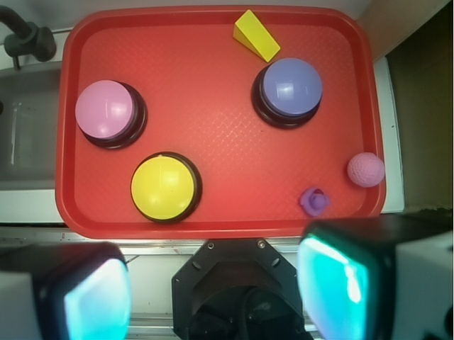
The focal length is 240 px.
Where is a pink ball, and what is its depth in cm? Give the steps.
Pixel: (366, 170)
Edges: (347, 170), (384, 170)
Apparent span = 384 - 347 = 37 px
Actual span ≈ 4.1 cm
Distance from the camera = focal length · actual span / apparent span = 240 · 4.1 / 37 = 26.6 cm
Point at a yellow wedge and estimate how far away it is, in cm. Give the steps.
Pixel: (256, 34)
Edges: (237, 19), (274, 55)
Apparent span = √((274 - 237)² + (55 - 19)²) = 52 px
Actual span ≈ 6.6 cm
Distance from the camera = focal length · actual span / apparent span = 240 · 6.6 / 52 = 30.5 cm
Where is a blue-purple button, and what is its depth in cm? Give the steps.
Pixel: (287, 88)
Edges: (260, 88), (322, 88)
Apparent span = 322 - 260 = 62 px
Actual span ≈ 7.3 cm
Distance from the camera = focal length · actual span / apparent span = 240 · 7.3 / 62 = 28.3 cm
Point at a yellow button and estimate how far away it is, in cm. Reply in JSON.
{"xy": [164, 186], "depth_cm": 25.6}
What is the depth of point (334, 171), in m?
0.297
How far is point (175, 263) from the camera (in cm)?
28.8
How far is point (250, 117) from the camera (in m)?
0.301
